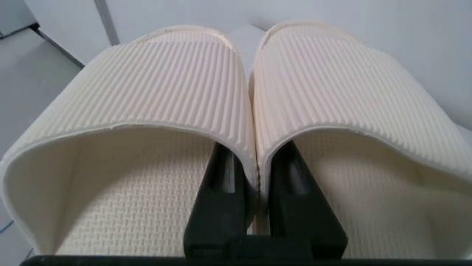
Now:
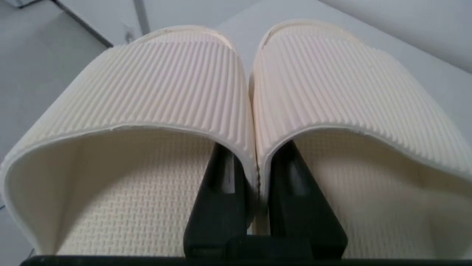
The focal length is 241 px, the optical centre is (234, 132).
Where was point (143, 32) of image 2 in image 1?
hidden
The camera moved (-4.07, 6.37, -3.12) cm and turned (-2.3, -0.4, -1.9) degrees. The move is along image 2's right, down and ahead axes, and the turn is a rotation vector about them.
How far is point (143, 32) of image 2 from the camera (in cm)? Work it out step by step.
In image 1: hidden, so can't triangulate
Depth by eye ≈ 75.3 cm
